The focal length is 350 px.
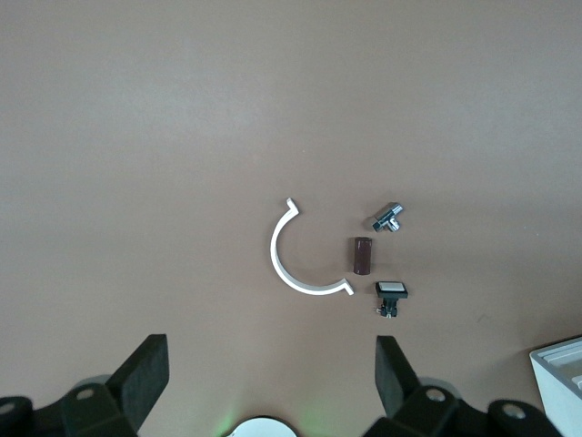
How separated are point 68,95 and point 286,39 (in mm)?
380

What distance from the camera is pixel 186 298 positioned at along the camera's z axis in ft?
2.159

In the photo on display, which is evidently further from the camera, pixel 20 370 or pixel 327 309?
pixel 20 370

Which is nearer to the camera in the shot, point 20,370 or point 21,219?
point 21,219

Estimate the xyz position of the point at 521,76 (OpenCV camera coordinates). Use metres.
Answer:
(0.362, -0.231, 0.556)

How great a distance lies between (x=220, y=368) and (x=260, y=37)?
23.61 inches

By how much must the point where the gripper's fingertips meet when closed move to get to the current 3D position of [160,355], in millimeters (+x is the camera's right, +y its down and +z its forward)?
(-45, -7, -18)

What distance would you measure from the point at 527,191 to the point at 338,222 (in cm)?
32.3

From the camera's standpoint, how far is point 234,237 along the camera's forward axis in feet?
2.066

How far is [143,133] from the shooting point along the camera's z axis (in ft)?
1.966

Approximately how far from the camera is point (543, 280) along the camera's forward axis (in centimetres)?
62.2

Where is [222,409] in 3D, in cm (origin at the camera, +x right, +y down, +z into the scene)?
(-14.4, 37.6, 70.5)

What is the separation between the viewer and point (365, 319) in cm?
65.1

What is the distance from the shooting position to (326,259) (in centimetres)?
63.1

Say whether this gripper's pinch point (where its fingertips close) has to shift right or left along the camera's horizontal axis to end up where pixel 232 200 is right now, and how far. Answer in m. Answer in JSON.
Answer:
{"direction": "left", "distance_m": 0.097}

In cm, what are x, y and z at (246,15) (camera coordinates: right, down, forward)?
(-7.5, -32.8, 55.5)

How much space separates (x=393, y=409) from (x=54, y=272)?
724mm

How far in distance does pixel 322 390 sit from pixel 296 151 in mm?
459

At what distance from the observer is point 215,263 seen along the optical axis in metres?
0.641

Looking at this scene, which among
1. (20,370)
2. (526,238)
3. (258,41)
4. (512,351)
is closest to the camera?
(258,41)

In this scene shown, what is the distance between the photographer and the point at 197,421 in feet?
2.341

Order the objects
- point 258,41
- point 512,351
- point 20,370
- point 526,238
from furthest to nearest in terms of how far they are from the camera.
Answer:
point 20,370 > point 512,351 > point 526,238 > point 258,41

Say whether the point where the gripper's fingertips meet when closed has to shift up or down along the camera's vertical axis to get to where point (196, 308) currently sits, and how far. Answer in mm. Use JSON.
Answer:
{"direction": "down", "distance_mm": 99}

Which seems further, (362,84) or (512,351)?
(512,351)

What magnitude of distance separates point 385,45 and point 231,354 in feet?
2.003

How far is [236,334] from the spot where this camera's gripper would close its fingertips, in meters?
0.536

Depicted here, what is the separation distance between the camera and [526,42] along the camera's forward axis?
1.789 feet
